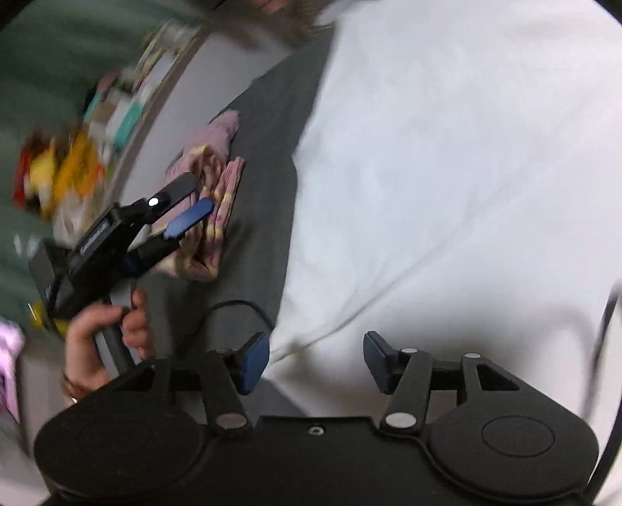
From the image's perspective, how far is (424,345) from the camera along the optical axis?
13.5cm

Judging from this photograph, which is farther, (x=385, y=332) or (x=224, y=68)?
(x=224, y=68)

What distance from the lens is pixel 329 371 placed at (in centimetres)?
16.7

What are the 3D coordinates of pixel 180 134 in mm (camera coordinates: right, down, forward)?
(-432, -429, 772)

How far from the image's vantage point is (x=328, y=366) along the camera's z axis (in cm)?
17.0

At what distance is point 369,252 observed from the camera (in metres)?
0.17

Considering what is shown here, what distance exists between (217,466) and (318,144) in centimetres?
23.5

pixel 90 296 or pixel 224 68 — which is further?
pixel 224 68

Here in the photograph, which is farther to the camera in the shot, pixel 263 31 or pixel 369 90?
pixel 263 31

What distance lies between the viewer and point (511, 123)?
122mm

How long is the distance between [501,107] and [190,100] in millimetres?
997

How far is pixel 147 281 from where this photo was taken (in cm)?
49.9

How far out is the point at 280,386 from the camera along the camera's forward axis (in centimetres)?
19.1

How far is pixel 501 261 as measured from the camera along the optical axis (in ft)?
0.39

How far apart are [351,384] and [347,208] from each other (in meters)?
0.11

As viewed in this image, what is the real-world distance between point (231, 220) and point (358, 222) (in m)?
0.18

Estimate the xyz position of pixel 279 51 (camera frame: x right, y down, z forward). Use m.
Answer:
(-0.193, -1.150, 1.192)
